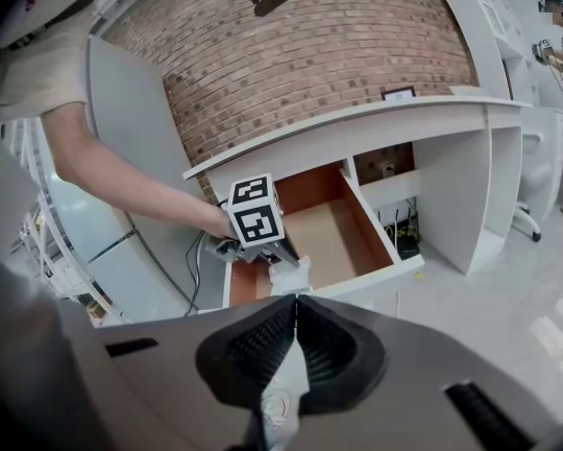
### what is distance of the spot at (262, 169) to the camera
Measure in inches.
~12.9 inches

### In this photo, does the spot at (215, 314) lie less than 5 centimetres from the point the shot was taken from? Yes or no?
no

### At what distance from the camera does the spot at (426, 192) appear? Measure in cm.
~62.6 centimetres

